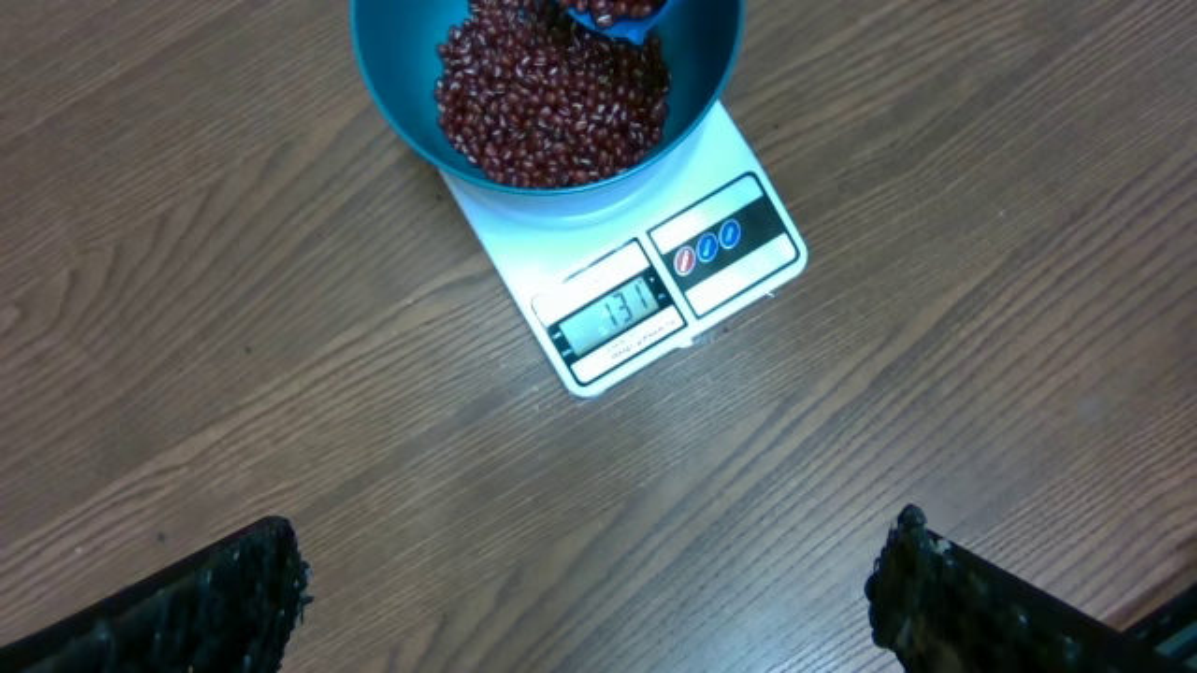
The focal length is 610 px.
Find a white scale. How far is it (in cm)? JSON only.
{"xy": [633, 260], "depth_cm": 33.1}
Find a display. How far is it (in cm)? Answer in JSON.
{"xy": [629, 305], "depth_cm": 33.2}
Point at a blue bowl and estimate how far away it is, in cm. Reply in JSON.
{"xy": [401, 27], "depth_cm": 28.8}
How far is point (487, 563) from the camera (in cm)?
33.9
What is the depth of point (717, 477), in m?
0.341
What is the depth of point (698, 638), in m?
0.335
